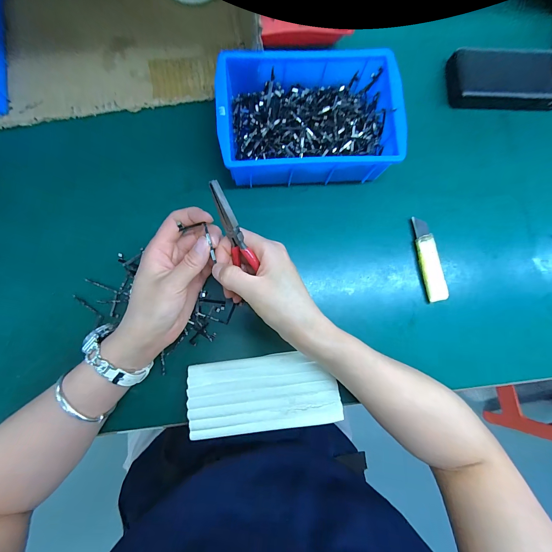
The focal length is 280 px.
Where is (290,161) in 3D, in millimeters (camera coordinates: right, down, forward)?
(17, -128, 317)

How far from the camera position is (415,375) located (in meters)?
0.29

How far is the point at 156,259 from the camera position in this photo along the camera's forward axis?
0.26 m

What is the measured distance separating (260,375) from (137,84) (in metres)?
0.39

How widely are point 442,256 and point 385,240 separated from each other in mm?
76

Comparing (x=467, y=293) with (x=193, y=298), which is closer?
(x=193, y=298)

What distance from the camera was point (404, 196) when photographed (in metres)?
0.36

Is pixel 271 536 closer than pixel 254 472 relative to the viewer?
Yes

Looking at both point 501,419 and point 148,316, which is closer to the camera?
point 148,316

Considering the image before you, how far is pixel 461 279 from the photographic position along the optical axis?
1.176 feet

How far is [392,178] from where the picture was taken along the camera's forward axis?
1.222ft

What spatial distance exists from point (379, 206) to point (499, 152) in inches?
7.73

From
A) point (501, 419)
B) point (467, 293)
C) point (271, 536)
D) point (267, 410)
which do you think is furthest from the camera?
point (501, 419)

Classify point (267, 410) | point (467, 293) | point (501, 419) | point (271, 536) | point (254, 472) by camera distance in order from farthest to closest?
point (501, 419) → point (467, 293) → point (267, 410) → point (254, 472) → point (271, 536)

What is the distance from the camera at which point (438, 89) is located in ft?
1.35

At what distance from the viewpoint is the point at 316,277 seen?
34.6 centimetres

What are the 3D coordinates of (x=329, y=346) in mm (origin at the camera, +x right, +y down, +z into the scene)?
(48, 63, 256)

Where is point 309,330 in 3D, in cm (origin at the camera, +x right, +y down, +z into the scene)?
(3.0, 4.9, 25.2)

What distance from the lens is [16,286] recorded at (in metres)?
0.39

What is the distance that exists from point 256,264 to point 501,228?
1.102 ft

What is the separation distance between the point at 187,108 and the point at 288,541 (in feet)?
1.50

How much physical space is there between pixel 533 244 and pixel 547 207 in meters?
0.06

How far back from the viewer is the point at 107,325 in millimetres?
289
